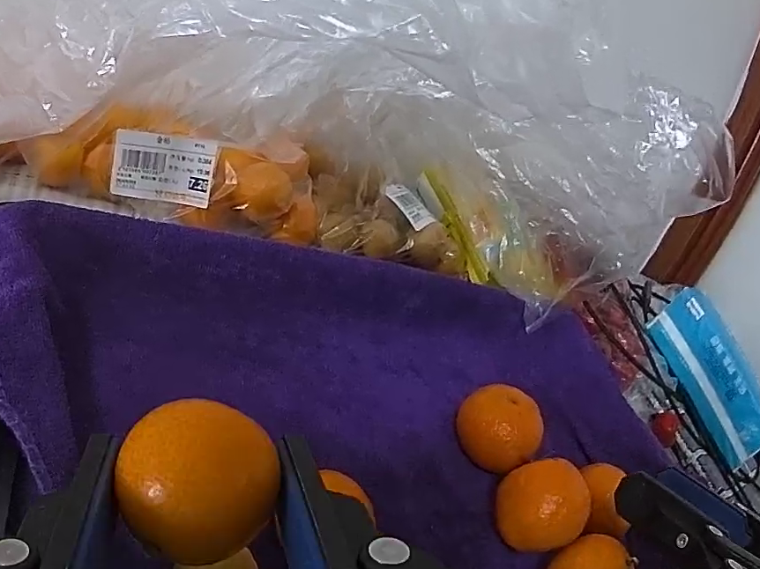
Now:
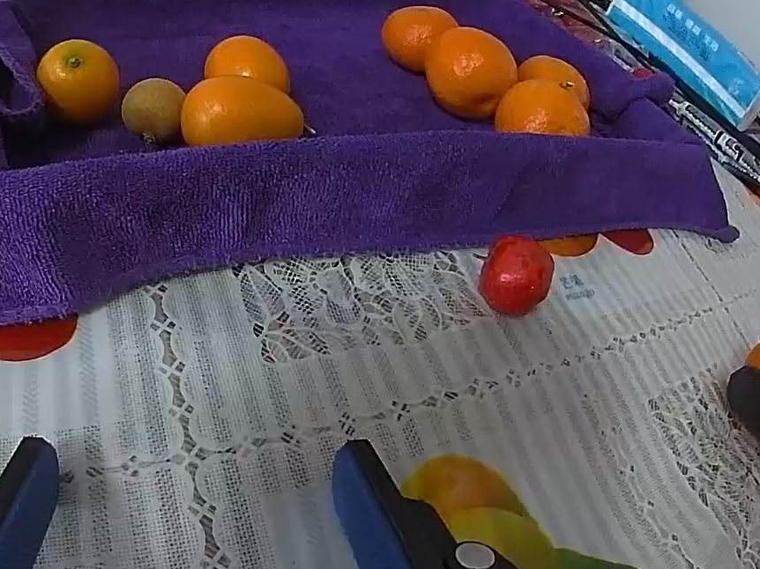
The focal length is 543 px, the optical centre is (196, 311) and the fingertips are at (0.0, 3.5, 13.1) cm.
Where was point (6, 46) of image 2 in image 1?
[28, 413]
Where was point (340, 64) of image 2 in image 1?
[407, 449]
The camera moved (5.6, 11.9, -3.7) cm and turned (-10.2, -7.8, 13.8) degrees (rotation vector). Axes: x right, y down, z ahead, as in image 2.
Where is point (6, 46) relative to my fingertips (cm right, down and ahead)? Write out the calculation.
In image 1: (28, 413)
Lens distortion: too large to triangulate
Depth ≈ 18.9 cm
Right of the camera ≈ -7.6 cm
Down from the camera ≈ -10.6 cm
From the fingertips = (right, down, depth) − fingertips = (-7.6, -10.6, 18.9) − (0.0, 3.5, 13.1) = (-7.6, -14.1, 5.8) cm
Would closing now pinch that exact spot? no
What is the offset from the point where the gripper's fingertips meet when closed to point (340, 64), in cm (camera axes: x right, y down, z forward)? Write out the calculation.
In image 1: (407, 449)
Lens distortion: too large to triangulate
Depth ≈ 24.5 cm
Right of the camera ≈ 7.3 cm
Down from the camera ≈ -12.4 cm
From the fingertips = (right, down, depth) − fingertips = (7.3, -12.4, 24.5) − (0.0, 3.5, 13.1) = (7.3, -15.9, 11.4) cm
Would closing now pinch that exact spot? no
